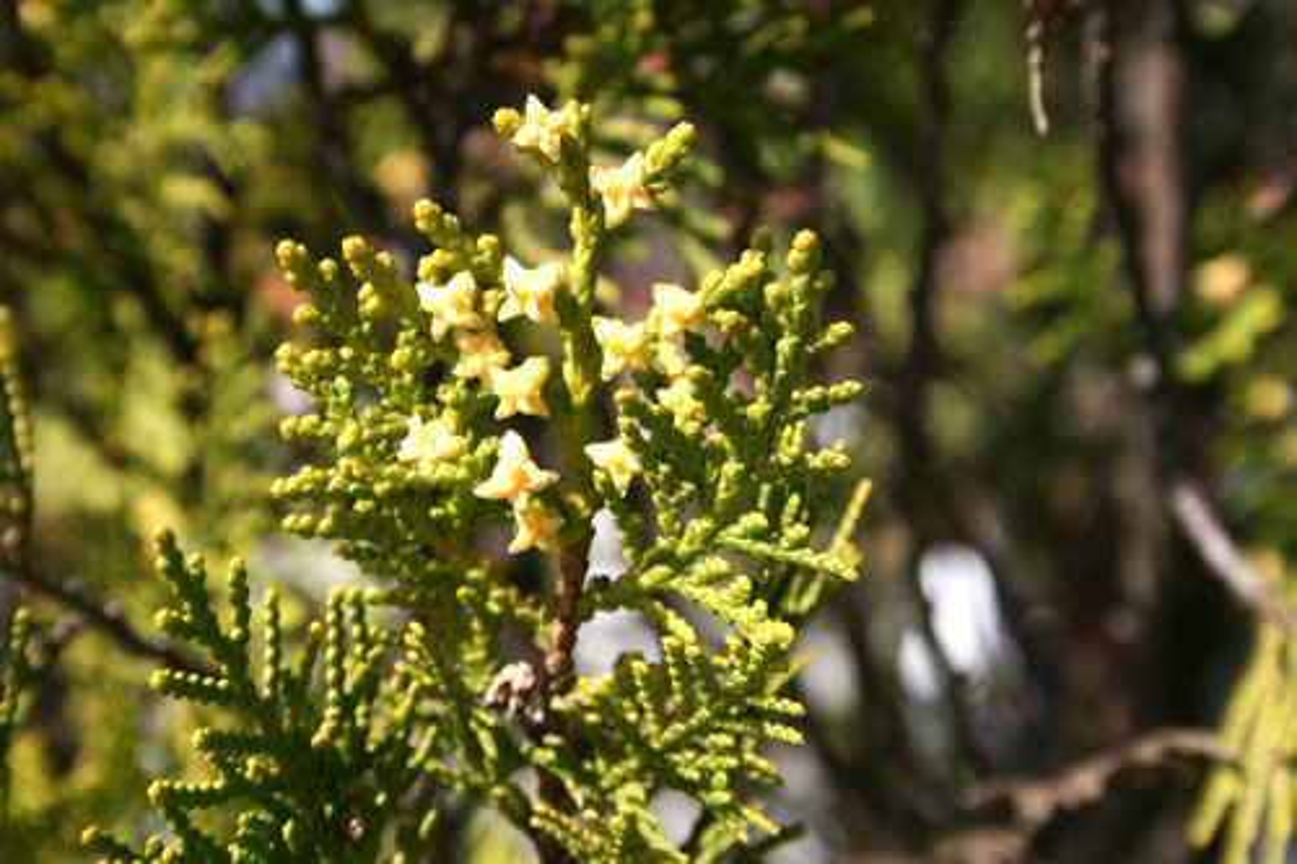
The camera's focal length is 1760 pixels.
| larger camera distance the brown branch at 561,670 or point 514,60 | Point 514,60 |
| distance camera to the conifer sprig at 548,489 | 14.8cm |
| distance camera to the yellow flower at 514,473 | 13.8cm |
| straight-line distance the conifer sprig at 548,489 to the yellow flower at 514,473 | 1.0cm |
